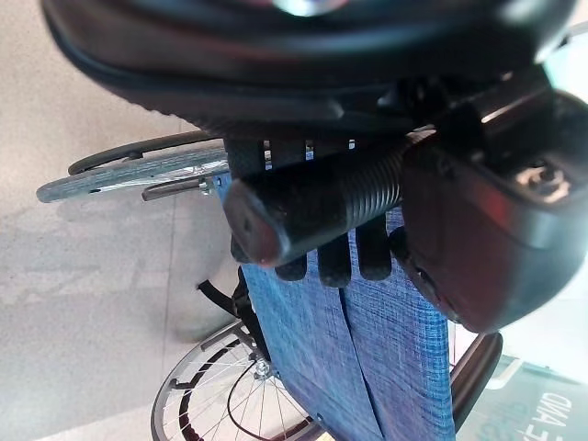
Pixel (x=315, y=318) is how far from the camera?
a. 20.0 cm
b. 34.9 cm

b

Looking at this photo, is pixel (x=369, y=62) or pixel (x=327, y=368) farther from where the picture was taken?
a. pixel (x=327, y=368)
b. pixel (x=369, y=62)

a

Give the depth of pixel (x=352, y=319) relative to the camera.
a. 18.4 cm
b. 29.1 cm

b

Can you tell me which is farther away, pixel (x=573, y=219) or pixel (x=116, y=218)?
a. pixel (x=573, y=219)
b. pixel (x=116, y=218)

b

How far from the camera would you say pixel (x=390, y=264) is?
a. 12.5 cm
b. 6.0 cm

a

